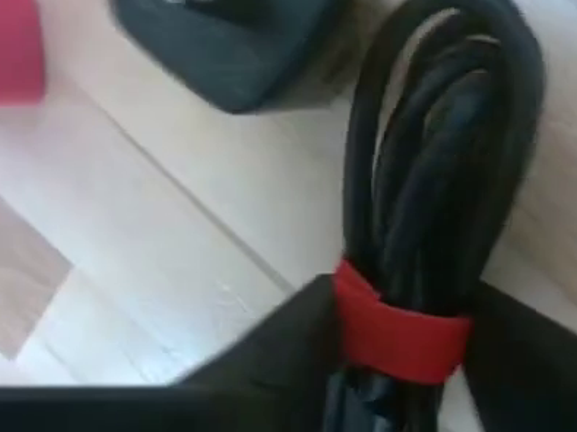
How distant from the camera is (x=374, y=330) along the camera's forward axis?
8.9cm

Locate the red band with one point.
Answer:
(402, 332)

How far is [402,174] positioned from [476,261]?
2.2 cm

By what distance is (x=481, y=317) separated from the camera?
0.277 ft

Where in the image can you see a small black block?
(240, 10)

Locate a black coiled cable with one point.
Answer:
(444, 135)

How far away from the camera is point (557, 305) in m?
0.094

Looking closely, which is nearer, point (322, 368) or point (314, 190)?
point (322, 368)

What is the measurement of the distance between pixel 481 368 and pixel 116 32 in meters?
0.107

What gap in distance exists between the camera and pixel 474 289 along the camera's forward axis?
0.089m

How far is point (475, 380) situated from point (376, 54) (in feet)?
0.214

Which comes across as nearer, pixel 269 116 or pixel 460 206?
pixel 460 206

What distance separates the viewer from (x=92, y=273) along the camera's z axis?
5.29 inches

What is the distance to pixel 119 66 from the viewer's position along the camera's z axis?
0.381 feet

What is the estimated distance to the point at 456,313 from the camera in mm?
90

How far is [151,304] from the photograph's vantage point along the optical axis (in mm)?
131

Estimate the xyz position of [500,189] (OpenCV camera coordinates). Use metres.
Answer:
(0.038, -0.005, 0.082)

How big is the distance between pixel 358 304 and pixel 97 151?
0.077 meters

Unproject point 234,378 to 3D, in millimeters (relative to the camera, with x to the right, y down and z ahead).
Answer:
(-7, 21, 62)

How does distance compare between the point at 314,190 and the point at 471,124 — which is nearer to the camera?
the point at 471,124
